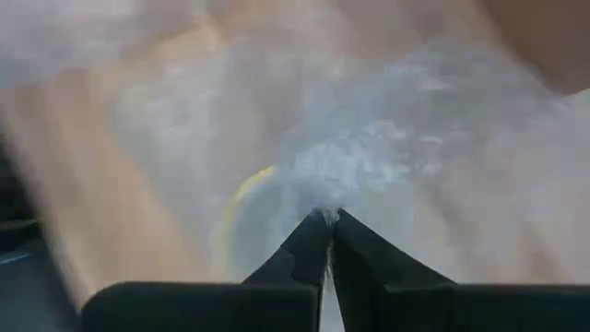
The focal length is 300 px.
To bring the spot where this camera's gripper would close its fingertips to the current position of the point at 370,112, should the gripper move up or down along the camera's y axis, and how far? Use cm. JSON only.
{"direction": "up", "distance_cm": 6.8}

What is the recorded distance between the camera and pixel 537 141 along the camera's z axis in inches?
11.11

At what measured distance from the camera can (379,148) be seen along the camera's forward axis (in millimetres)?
268

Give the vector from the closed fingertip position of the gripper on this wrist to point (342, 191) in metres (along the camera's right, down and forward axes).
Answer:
(0.030, 0.002, 0.152)

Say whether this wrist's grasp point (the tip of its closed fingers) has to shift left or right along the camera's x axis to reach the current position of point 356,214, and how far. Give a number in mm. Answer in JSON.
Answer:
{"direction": "right", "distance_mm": 42}

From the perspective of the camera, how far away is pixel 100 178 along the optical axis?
24.5cm

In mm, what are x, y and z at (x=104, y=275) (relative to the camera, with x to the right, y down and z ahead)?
(-153, 86, 237)

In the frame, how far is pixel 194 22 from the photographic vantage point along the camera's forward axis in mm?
267

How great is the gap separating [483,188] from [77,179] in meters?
0.352

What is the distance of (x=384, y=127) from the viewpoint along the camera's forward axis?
27.1 centimetres

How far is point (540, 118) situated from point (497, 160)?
63 millimetres

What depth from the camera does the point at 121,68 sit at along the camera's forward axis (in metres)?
0.256

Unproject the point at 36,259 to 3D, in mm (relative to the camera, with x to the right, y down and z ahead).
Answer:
(-203, 72, 232)

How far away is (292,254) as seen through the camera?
6.9 centimetres

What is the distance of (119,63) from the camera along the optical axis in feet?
0.842

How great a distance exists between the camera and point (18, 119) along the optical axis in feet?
0.800

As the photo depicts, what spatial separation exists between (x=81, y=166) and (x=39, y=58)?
0.100 m

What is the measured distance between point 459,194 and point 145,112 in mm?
286

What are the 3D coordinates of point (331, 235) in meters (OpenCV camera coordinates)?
(0.011, 0.020, 0.089)

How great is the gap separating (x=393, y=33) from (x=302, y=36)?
8.7cm

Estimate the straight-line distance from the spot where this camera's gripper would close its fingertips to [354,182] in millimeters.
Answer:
159

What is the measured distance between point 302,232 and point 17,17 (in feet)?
1.073
